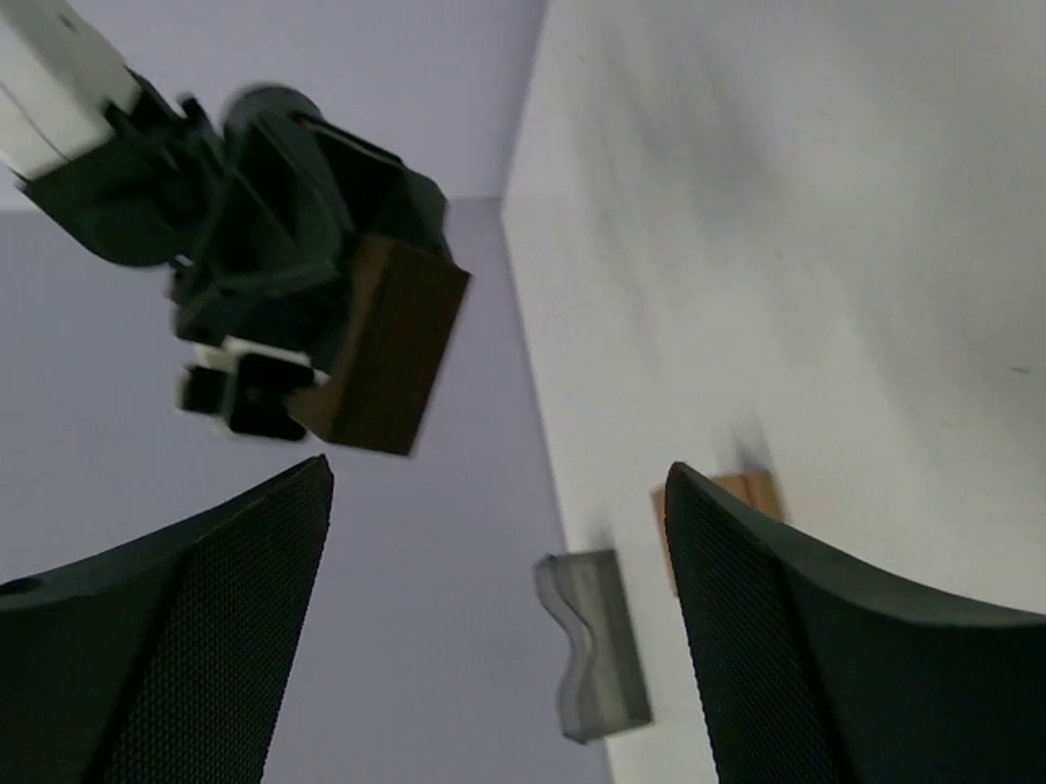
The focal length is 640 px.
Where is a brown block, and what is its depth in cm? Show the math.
Position in the image: (409, 289)
Edge pixels: (345, 444), (411, 248)
Apparent size = √((411 − 345)² + (444 − 248)²) = 207 px
True size ≈ 5.8 cm
Depth = focal length × true size ÷ apparent size = 640 × 5.8 ÷ 207 = 17.9 cm
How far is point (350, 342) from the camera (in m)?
0.178
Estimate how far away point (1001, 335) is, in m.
0.217
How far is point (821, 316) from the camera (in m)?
0.302
